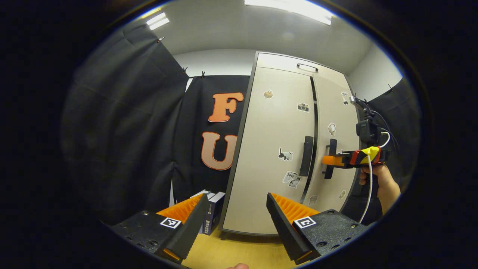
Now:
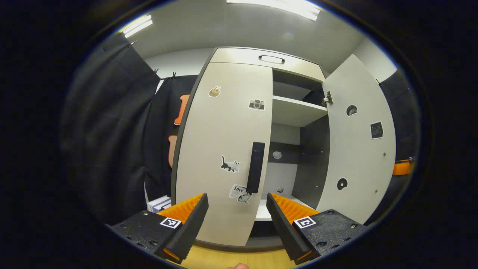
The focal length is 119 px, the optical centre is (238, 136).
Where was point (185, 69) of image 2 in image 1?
[213, 69]
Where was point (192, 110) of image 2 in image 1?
[250, 109]
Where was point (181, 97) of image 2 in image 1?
[214, 96]
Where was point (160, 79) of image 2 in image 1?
[189, 77]
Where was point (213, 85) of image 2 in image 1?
[266, 88]
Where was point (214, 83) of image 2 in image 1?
[267, 87]
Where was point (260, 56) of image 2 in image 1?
[298, 65]
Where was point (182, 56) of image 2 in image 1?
[205, 57]
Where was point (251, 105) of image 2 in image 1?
[299, 107]
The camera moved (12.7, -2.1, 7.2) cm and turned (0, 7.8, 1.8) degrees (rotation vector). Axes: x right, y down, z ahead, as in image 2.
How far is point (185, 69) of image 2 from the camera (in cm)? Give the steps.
Match in image 1: (213, 69)
Lens distortion: too large to triangulate
Depth: about 147.0 cm
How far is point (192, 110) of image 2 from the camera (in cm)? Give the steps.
Match in image 1: (250, 109)
Lens distortion: too large to triangulate
Depth: about 34.4 cm
